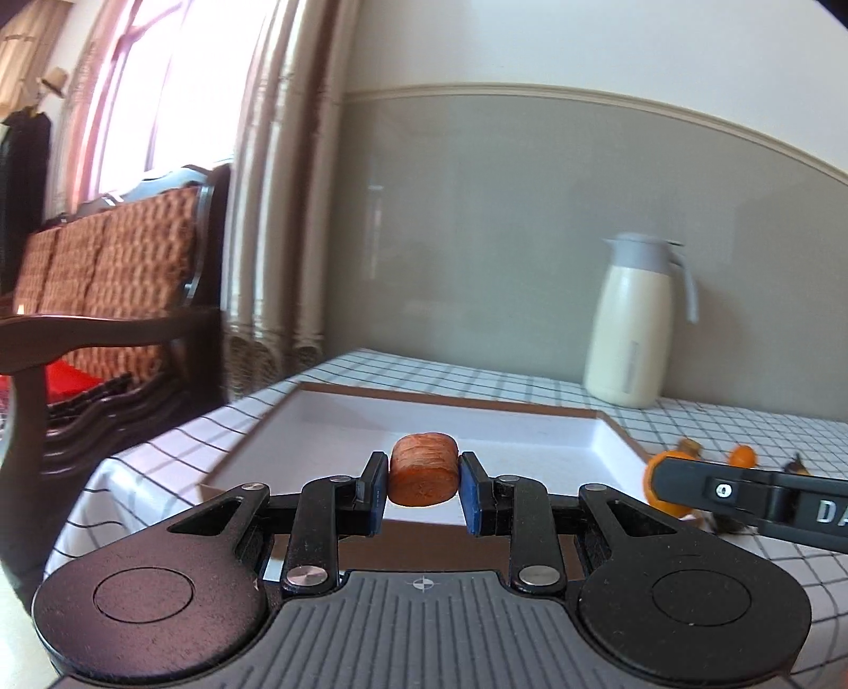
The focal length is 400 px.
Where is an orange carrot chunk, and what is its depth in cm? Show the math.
Pixel: (424, 469)
Opposite edges: (389, 469), (457, 470)
Apparent size = sqrt((457 - 389)^2 + (470 - 469)^2) = 68 px
True size ≈ 2.3 cm
Depth = focal length * true size / apparent size = 400 * 2.3 / 68 = 13.5 cm
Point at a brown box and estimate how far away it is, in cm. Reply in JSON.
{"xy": [339, 424], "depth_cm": 39.8}
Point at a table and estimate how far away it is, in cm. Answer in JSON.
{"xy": [742, 419], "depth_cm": 51.3}
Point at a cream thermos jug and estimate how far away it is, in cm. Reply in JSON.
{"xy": [634, 323], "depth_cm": 52.4}
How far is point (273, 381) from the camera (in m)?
0.699
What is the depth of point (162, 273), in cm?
70.1
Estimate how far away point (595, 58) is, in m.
0.547
